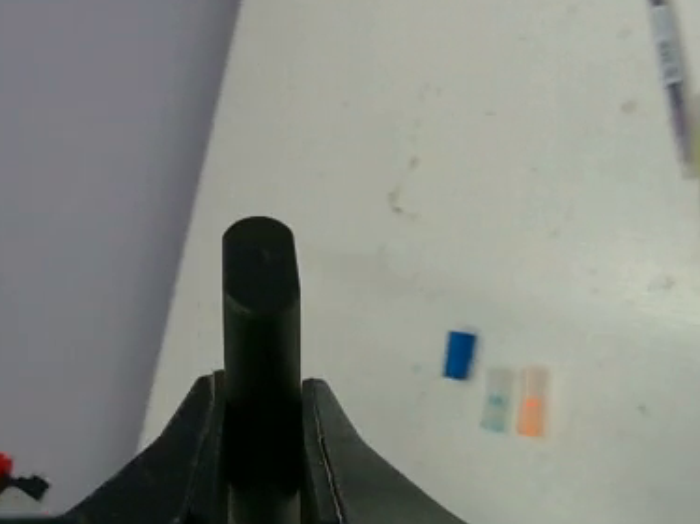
For the surface at (607, 68) versus the surface at (105, 323), closer to the camera is the surface at (607, 68).
In camera coordinates, the surface at (460, 485) has a depth of 47.8 cm.
A straight line from the surface at (607, 68) to the surface at (460, 485) would be 27.2 cm long.
Measured from the camera, the closer of the surface at (146, 248) and the surface at (406, 137) is the surface at (406, 137).
The surface at (406, 137) and the surface at (105, 323) are 40.9 cm apart.
